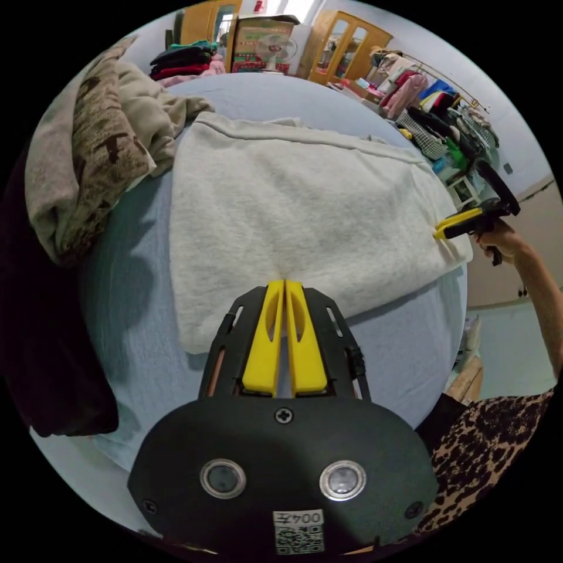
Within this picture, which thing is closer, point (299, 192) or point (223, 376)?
point (223, 376)

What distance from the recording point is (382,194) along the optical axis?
0.647 feet

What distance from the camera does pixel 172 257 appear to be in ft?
0.393

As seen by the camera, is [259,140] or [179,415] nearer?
[179,415]

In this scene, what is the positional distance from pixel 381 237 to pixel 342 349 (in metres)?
0.184

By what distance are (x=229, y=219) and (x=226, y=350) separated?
126 millimetres

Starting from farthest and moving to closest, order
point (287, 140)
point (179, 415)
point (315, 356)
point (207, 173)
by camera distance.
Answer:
point (287, 140) → point (207, 173) → point (315, 356) → point (179, 415)

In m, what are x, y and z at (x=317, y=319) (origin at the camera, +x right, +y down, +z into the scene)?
(0.019, 0.018, 0.089)

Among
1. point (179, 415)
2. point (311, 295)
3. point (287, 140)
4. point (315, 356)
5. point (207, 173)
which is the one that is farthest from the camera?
point (287, 140)

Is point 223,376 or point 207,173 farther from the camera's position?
point 207,173

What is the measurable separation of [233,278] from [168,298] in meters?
0.082

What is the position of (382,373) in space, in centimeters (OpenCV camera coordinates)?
(13.4, 11.6, 17.9)

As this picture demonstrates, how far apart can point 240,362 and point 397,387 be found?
247 millimetres

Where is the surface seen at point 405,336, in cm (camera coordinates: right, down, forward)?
(18.0, 7.4, 19.6)

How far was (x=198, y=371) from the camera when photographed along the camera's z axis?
0.472 feet

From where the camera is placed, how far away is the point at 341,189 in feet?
0.617

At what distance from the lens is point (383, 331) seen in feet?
0.623

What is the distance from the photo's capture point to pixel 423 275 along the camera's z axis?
0.196m

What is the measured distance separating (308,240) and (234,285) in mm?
94

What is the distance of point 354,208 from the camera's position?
7.42 inches

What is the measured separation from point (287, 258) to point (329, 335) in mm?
105

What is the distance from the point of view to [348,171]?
20.3 centimetres

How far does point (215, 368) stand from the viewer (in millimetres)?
65
